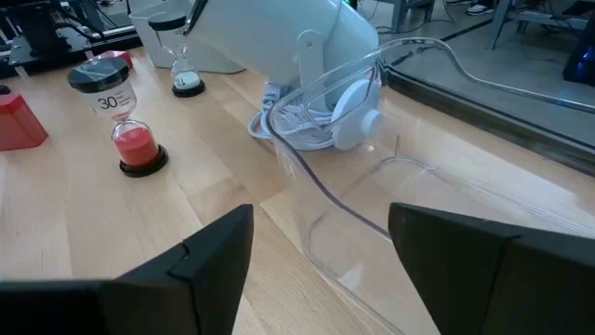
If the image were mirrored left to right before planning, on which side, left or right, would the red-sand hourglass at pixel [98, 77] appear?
Right

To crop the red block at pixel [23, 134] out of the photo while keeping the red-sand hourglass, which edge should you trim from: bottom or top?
Bottom

